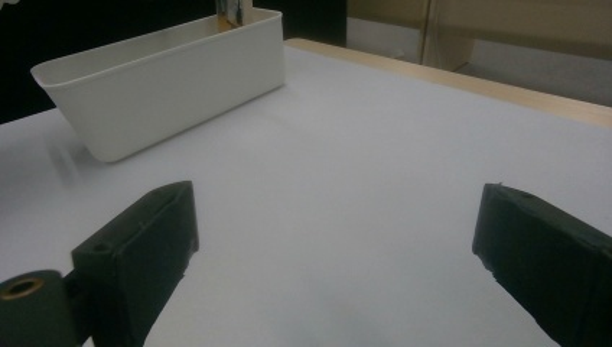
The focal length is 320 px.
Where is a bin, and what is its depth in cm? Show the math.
Position in the image: (165, 80)
Endpoints: (65, 117), (282, 37)
Span in pixels = √((282 − 65)² + (117 − 37)²) = 231 px
Physical span ≈ 25.9 cm
Depth = focal length × physical span ÷ span in pixels = 320 × 25.9 ÷ 231 = 35.9 cm
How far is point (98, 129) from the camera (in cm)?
31.3
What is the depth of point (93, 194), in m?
0.30
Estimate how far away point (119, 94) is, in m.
0.31
